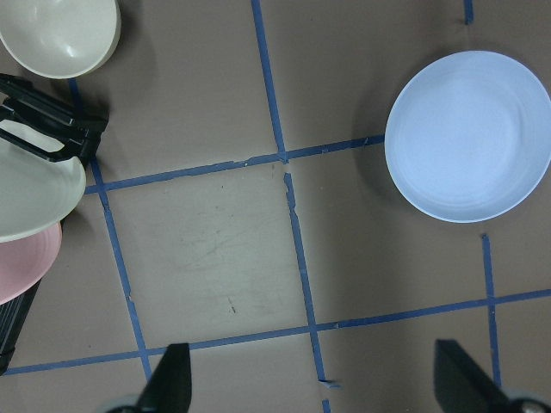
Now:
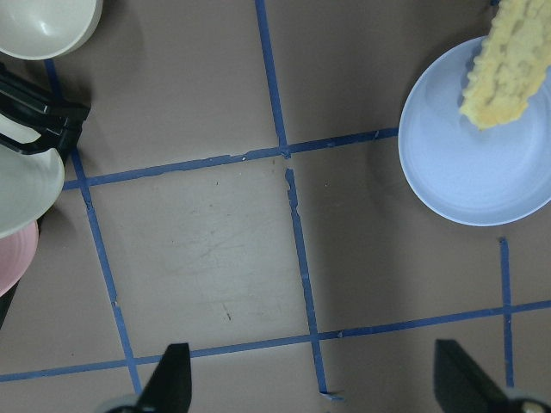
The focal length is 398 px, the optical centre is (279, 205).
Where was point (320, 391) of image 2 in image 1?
[319, 379]
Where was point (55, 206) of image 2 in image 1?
[76, 208]
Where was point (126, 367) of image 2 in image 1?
[139, 358]
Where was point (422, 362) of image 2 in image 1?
[413, 352]
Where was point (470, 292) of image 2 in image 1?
[456, 285]
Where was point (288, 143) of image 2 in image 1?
[286, 149]
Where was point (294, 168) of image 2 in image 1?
[292, 172]
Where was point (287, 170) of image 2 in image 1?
[286, 174]
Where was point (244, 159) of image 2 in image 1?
[246, 165]
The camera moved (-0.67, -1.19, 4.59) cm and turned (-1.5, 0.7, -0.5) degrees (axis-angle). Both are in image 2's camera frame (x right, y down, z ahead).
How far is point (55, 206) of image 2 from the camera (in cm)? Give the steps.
In image 1: (76, 208)
Lens distortion: small
Without the rotation = (76, 208) rotated by (1.5, -0.7, 0.5) degrees = (70, 196)
Shift in x = 70 - 55 = 15 px
Pixels from centre = 70 - 279 = -209 px
Depth = (focal length * move right - pixels from centre * move ahead) / shift = (398 * (-0.67) - (-209) * 4.59) / 15 = (-266.66 - (-959.31)) / 15 = 692.65 / 15 = 46.2 cm
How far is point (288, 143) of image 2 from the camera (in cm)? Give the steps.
In image 1: (286, 149)
Lens distortion: small
Without the rotation = (286, 149) rotated by (1.5, -0.7, 0.5) degrees = (282, 138)
Shift in x = 282 - 288 = -6 px, too small to triangulate
Estimated depth ~ 45.0 cm
